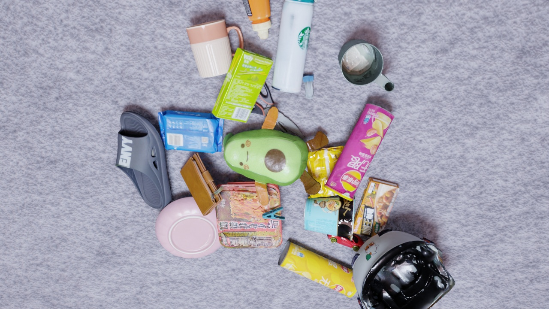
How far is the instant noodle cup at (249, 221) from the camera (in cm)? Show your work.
Edge pixels: (216, 221), (282, 221)
Real size ≈ 16.5 cm
Apparent size = 282 − 216 = 66 px
Focal length ≈ 390 px
Distance = focal length × real size / apparent size = 390 × 16.5 / 66 = 97.5 cm
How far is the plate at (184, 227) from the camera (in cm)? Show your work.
Edge pixels: (155, 228), (217, 228)
Real size ≈ 16.2 cm
Apparent size = 217 − 155 = 62 px
Distance = focal length × real size / apparent size = 390 × 16.2 / 62 = 101.9 cm
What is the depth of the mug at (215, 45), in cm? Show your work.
Edge pixels: (211, 21), (225, 73)
Real size ≈ 11.7 cm
Apparent size = √((225 − 211)² + (73 − 21)²) = 54 px
Distance = focal length × real size / apparent size = 390 × 11.7 / 54 = 84.5 cm
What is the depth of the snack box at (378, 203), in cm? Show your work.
Edge pixels: (384, 180), (364, 235)
Real size ≈ 14.6 cm
Apparent size = √((384 − 364)² + (235 − 180)²) = 59 px
Distance = focal length × real size / apparent size = 390 × 14.6 / 59 = 96.5 cm
